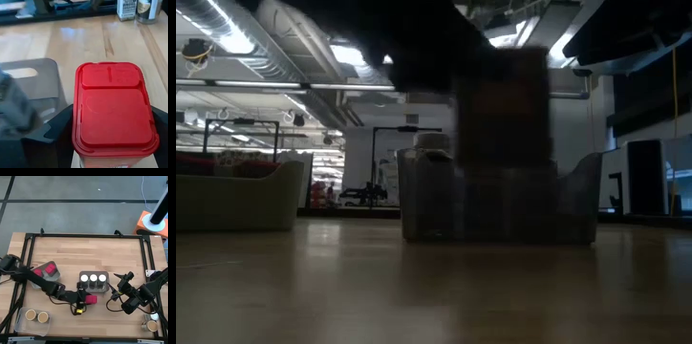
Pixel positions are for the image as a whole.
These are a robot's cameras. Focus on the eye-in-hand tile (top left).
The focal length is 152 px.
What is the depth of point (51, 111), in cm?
24.8
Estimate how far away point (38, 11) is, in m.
0.444
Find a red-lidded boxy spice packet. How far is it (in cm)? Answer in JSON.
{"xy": [113, 107], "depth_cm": 8.5}
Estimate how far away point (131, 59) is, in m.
0.316
